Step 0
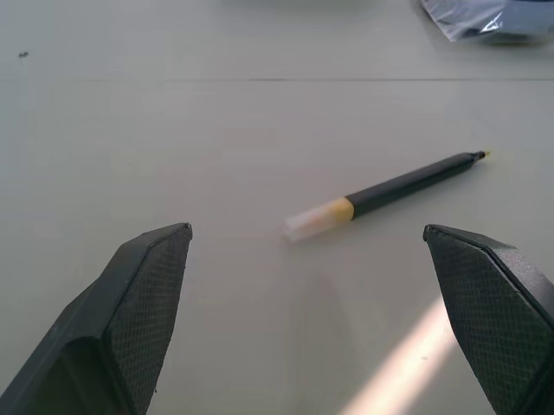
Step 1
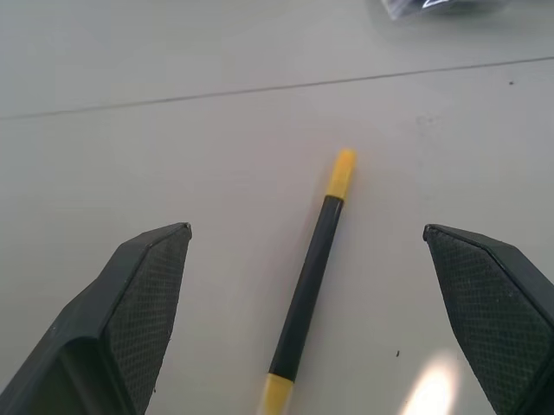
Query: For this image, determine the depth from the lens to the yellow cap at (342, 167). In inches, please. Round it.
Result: 7 inches
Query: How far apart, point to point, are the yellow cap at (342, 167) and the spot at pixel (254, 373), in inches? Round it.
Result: 4 inches
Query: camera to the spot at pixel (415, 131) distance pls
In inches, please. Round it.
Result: 8 inches
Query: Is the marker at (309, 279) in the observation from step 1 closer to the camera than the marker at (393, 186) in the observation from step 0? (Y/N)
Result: Y
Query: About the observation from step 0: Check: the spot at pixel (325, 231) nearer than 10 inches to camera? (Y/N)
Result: Y
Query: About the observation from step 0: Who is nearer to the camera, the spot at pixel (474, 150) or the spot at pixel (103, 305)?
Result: The spot at pixel (103, 305)
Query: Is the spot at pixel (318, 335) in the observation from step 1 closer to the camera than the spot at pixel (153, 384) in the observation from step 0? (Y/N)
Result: N
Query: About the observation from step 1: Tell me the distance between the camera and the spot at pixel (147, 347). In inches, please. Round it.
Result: 3 inches
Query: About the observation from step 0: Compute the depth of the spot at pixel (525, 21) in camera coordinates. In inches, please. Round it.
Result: 12 inches
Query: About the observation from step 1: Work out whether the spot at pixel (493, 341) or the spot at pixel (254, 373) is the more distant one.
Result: The spot at pixel (254, 373)
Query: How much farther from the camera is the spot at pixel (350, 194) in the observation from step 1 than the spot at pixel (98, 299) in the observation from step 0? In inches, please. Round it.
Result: 5 inches
